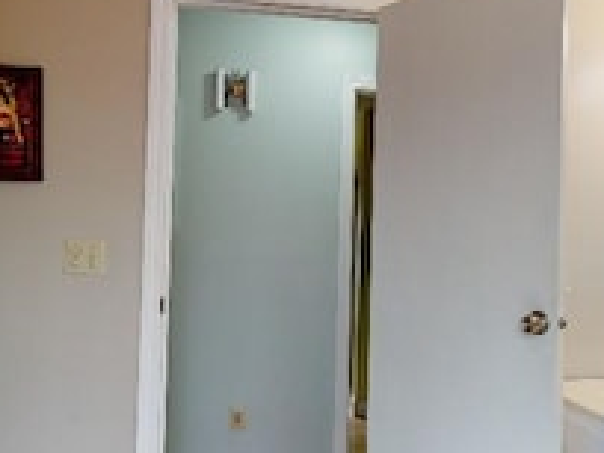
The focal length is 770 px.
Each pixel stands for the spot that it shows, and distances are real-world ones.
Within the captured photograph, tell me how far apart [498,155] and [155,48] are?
1.14 metres

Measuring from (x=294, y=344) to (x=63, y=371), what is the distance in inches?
50.1

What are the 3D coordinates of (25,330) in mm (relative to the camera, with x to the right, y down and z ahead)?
(-804, 317, 2466)

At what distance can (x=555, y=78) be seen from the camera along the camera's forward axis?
1.93 m

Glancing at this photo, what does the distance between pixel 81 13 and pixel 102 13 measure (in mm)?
60

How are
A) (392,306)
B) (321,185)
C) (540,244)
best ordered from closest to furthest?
(540,244), (392,306), (321,185)

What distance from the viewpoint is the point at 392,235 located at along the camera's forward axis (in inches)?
93.5

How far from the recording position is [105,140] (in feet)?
8.21

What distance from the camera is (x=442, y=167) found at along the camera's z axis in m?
2.22

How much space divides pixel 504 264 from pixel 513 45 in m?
0.59

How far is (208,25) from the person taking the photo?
11.5 ft

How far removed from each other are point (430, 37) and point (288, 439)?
6.57 feet

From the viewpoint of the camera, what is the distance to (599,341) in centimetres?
248

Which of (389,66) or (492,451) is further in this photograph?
(389,66)

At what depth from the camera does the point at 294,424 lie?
138 inches

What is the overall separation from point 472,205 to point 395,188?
0.32 meters

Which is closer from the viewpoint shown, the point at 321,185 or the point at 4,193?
the point at 4,193

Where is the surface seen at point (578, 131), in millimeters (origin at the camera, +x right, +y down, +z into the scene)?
(944, -318, 2499)

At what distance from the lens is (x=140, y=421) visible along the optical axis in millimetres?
2468

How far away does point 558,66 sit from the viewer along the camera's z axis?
1.93 meters

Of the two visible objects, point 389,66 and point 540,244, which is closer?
point 540,244

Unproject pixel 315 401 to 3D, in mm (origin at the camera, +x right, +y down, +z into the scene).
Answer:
(86, 799, 3518)

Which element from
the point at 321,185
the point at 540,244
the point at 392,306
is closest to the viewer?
the point at 540,244
